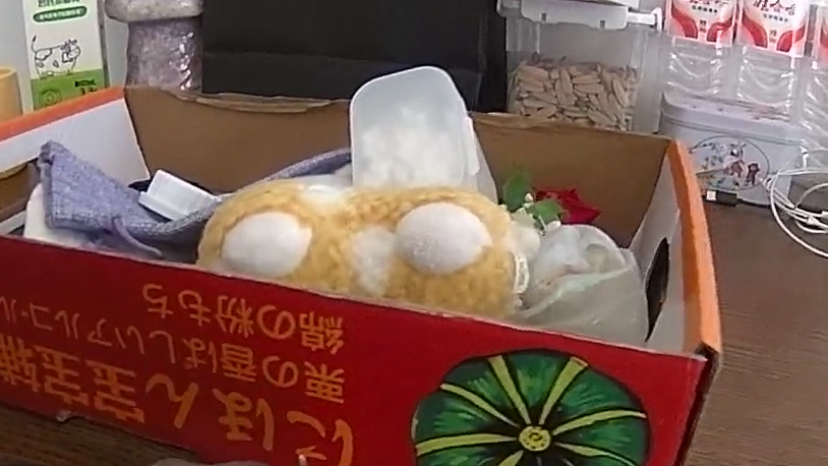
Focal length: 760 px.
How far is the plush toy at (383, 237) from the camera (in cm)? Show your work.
Real size ≈ 9.3 cm
Edges: (216, 213), (526, 259)
Apparent size = √((526 - 216)² + (259 - 213)²) = 313 px
Distance from the camera = focal length · real size / apparent size = 760 · 9.3 / 313 = 22.6 cm
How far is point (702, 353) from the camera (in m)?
0.16
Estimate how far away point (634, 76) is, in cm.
51.1
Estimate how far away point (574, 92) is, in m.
0.53
